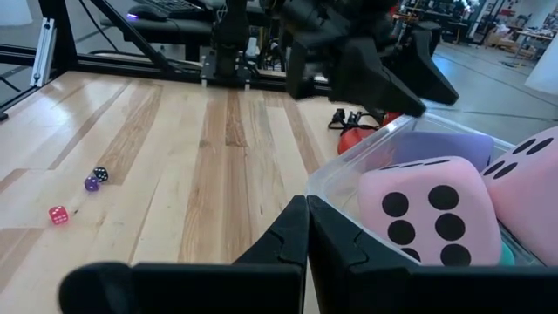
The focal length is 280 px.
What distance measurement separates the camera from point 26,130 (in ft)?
1.425

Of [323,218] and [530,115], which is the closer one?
[323,218]

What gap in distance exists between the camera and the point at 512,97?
13.925ft

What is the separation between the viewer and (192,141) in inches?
19.03

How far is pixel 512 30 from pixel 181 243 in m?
7.066

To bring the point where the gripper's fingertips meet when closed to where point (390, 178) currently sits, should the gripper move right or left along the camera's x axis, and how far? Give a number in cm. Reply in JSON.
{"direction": "right", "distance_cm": 6.6}

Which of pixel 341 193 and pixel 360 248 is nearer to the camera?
pixel 360 248

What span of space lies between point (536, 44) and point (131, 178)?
7.150 m

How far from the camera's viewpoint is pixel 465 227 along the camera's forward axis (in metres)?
0.176

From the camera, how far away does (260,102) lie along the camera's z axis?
0.671 meters

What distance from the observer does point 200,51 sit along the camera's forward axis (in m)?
1.012

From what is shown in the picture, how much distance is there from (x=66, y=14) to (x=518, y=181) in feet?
2.646

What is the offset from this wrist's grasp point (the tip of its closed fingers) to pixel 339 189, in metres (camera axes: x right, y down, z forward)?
(0.036, 0.006, 0.110)

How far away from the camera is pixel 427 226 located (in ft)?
0.601

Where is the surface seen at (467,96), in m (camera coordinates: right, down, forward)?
(2.640, -0.868, 3.951)

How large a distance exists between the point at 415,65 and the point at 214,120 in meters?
0.393

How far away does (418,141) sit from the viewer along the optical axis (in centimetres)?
27.7

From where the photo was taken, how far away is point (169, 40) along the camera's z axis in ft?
3.109

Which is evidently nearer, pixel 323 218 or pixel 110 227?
pixel 323 218

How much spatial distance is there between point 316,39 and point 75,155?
38.2cm

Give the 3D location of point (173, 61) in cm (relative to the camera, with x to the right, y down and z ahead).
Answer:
(-28.3, -25.7, 75.1)

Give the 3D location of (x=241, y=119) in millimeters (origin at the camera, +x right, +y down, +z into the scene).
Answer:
(-78, -78, 577)

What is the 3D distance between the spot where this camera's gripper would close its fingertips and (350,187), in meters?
0.132

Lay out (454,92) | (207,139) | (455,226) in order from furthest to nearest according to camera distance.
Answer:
(207,139) > (454,92) > (455,226)

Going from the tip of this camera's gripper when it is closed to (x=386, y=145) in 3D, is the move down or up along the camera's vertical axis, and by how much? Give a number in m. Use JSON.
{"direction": "up", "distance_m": 0.031}

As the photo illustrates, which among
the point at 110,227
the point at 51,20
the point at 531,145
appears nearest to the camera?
the point at 531,145

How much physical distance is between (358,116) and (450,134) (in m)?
0.387
